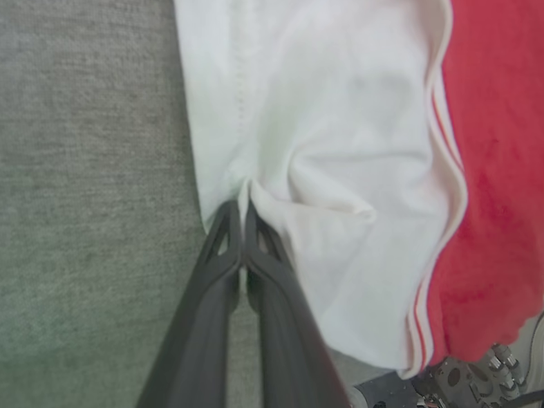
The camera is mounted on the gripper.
<question>Say which is nearer to the lens: the surface at (372,171) or the surface at (533,1).</question>
<answer>surface at (372,171)</answer>
<question>Check if the surface at (487,226) is closer to camera than the surface at (175,117). Answer yes or no.</question>
<answer>no</answer>
<question>Find the distance between the surface at (497,245) and the camera. (Unit: centimetres)</question>
<answer>14.5</answer>
<question>What is the depth value of the surface at (408,14), in centimetres?</question>
<answer>9.7</answer>
